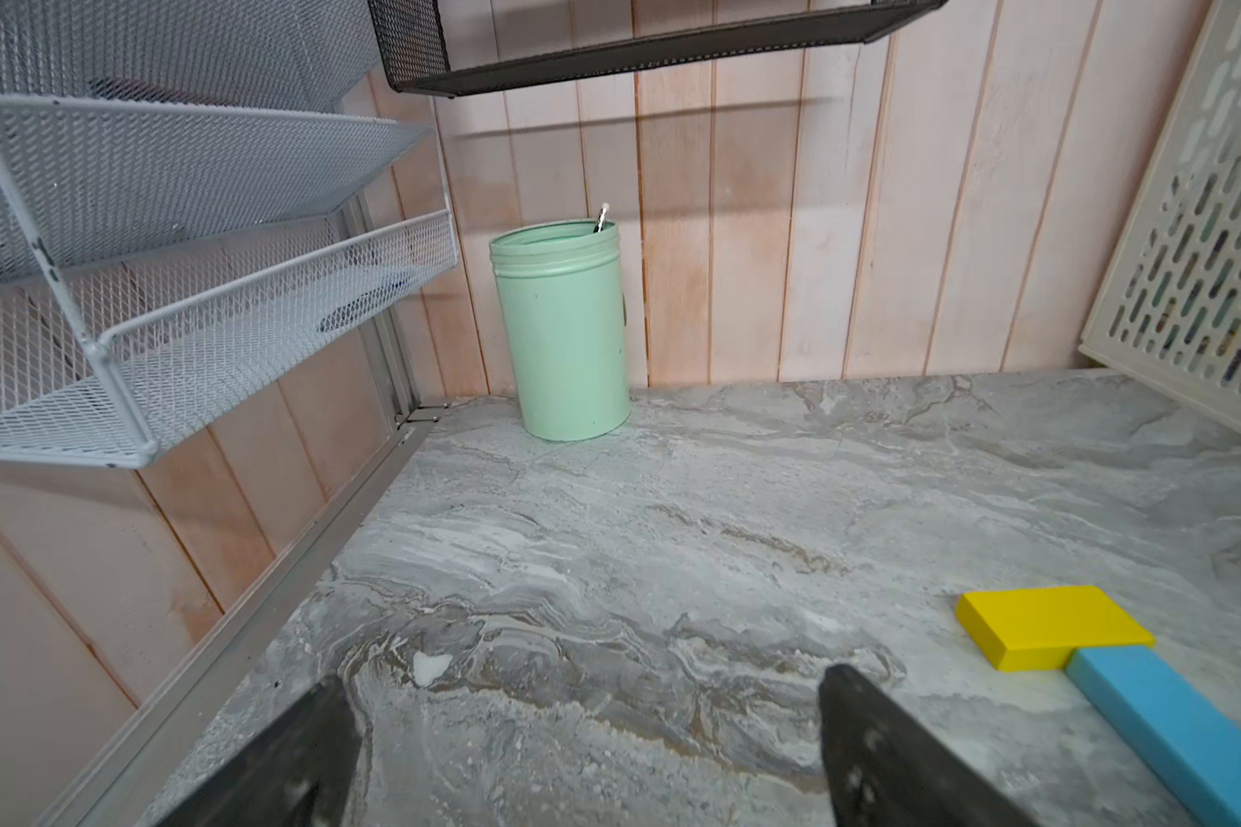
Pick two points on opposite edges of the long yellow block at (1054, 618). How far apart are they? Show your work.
Physical size ≈ 3.4 cm
Edge pixels: (1053, 588), (1057, 668)
Apparent size = √((1057 − 1053)² + (668 − 588)²) = 80 px
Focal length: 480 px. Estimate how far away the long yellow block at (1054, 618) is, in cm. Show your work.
Depth = focal length × physical size / apparent size = 480 × 3.4 / 80 = 20.4 cm
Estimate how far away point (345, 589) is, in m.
0.305
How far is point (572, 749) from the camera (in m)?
0.208
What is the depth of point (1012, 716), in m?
0.197
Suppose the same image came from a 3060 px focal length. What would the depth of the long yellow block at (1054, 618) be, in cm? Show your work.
Depth = focal length × physical size / apparent size = 3060 × 3.4 / 80 = 130.1 cm
